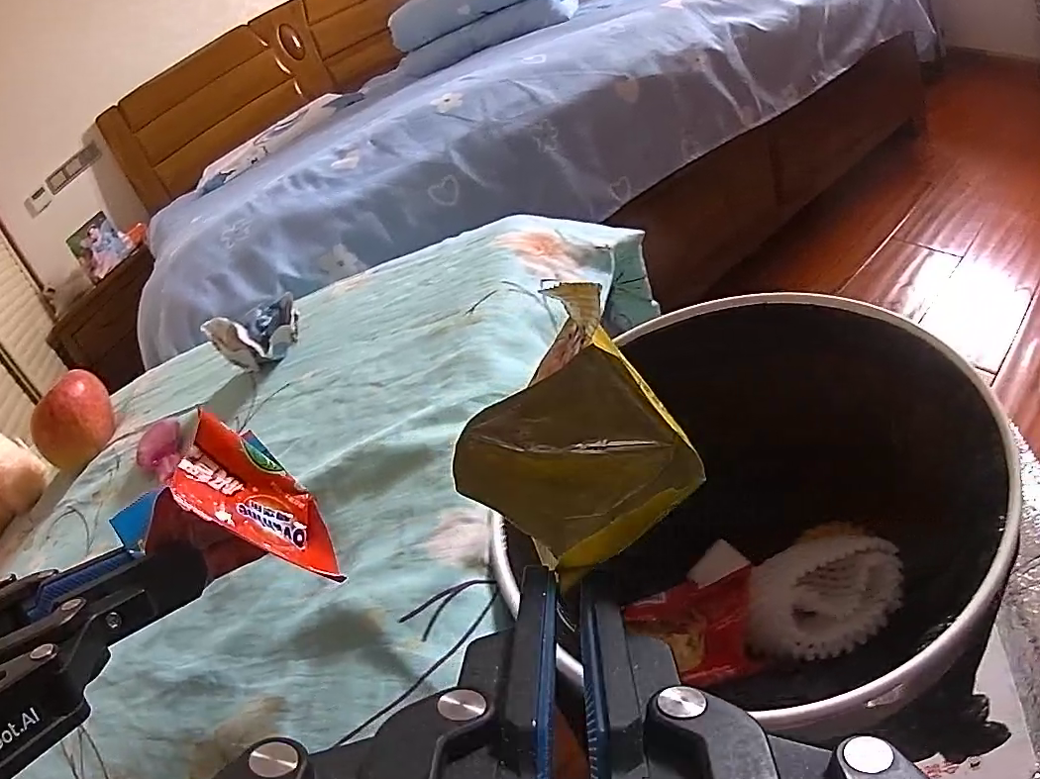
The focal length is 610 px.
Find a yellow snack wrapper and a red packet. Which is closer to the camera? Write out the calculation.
Yellow snack wrapper: at (582, 455), depth: about 11.7 cm
Red packet: at (697, 621), depth: about 28.1 cm
Comparison: 11.7 < 28.1
Answer: yellow snack wrapper
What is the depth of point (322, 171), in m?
0.64
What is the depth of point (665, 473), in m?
0.12
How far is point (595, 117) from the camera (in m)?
0.73
